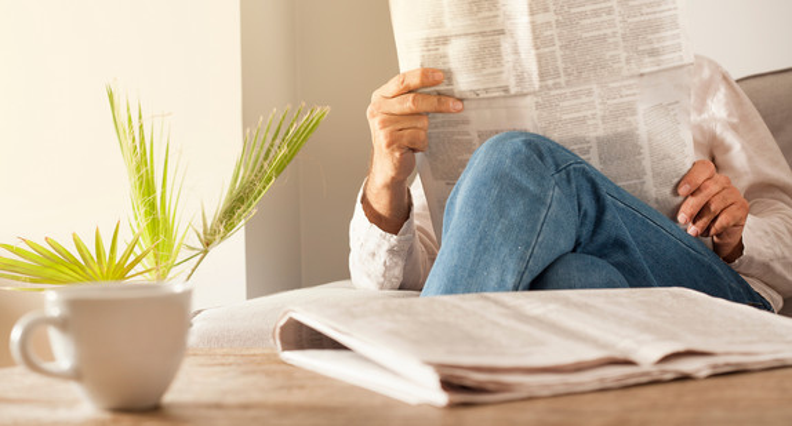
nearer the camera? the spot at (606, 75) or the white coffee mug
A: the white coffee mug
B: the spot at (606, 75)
A
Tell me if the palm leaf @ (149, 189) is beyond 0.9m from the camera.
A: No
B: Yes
B
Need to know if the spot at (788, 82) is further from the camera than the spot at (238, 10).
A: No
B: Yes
A
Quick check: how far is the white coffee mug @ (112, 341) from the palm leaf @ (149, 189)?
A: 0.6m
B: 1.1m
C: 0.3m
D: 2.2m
B
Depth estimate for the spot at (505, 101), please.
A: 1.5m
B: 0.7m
A
